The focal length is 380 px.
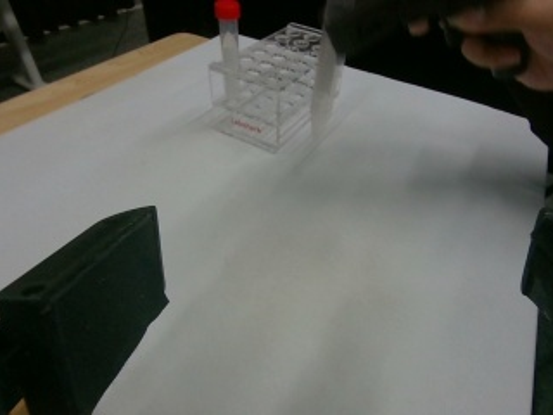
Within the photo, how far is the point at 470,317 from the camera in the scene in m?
0.254

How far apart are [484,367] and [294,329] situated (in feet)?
0.407

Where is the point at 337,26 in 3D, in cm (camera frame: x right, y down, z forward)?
(3.7, -10.7, 22.0)

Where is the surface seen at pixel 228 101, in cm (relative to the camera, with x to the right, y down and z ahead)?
(-4.8, -10.9, 38.8)

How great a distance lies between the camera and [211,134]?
1.337 feet

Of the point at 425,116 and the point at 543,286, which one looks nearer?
the point at 543,286

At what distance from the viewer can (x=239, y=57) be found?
38.7cm

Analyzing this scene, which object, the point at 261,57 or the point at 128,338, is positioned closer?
the point at 128,338

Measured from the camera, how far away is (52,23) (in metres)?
2.037

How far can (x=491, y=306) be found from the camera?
260 millimetres

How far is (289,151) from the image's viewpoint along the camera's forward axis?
15.38 inches

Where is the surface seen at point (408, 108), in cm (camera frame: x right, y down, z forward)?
(17.0, -12.8, 46.8)

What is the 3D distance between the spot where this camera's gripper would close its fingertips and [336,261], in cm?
18.1

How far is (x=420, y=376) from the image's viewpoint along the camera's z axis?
224 millimetres

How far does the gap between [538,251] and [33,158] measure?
0.408 meters

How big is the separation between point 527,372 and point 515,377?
0.033ft

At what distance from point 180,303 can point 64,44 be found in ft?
7.291

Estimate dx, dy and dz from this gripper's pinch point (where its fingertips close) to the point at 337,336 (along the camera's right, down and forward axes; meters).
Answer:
(0.021, 0.078, 0.132)

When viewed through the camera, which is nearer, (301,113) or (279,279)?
(279,279)

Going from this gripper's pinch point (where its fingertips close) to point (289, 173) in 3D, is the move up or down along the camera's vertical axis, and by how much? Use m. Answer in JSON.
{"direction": "up", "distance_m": 0.039}

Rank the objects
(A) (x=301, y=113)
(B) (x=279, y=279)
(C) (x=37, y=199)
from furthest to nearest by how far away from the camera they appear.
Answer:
(A) (x=301, y=113) > (C) (x=37, y=199) > (B) (x=279, y=279)

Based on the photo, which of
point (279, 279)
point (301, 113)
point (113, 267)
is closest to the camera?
point (113, 267)

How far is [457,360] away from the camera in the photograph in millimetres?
231

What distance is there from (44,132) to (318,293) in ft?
1.071

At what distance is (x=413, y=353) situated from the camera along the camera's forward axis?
0.234m

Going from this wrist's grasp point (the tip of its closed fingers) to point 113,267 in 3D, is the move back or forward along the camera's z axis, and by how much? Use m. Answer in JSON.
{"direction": "back", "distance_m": 0.040}

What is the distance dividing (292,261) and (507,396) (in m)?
0.163
